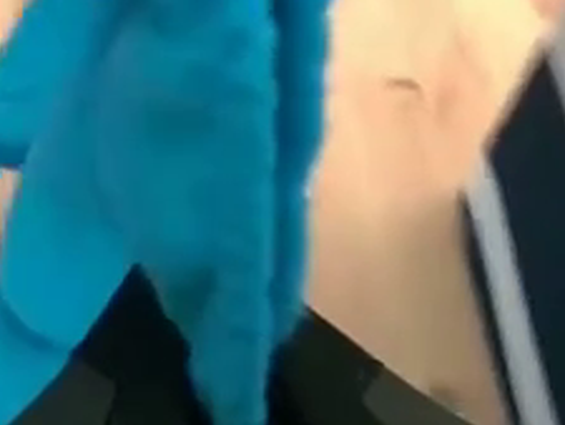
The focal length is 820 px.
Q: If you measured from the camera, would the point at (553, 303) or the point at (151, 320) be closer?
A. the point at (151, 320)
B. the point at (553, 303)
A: A
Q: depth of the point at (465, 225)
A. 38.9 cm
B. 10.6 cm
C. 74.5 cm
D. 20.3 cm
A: A
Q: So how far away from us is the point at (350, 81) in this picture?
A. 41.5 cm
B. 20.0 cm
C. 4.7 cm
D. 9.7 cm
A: A
